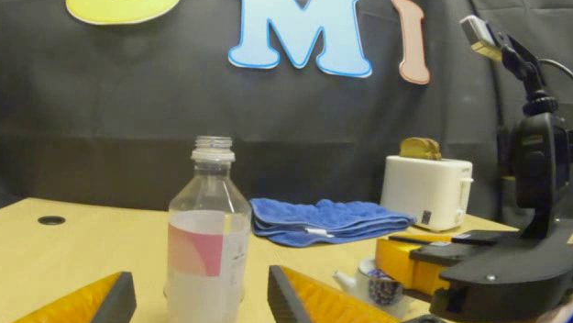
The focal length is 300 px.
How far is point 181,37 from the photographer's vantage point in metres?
0.55

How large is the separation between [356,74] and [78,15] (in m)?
0.68

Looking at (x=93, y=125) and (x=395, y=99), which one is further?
(x=395, y=99)

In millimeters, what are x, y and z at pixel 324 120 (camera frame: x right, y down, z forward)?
(90, -105, 677)

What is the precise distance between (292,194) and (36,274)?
532 mm

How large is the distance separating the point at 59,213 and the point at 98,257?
0.24 metres

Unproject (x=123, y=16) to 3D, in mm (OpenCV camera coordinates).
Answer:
(-336, -367, 496)

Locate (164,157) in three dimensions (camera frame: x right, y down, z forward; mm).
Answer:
(-254, -8, 574)

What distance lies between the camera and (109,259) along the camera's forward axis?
0.34 meters

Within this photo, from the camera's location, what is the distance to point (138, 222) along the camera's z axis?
50.3 centimetres

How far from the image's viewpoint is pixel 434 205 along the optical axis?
0.65 metres

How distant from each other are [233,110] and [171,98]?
0.13m

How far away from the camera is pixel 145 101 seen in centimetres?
54.3

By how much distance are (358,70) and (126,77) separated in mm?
546

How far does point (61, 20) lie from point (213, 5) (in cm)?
36.9

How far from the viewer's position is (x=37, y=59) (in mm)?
443

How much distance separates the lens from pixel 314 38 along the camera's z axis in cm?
64.8

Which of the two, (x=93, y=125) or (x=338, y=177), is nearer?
(x=93, y=125)

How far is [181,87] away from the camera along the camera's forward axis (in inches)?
22.24

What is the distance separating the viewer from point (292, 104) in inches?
25.52

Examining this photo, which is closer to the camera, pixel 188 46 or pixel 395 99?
pixel 188 46
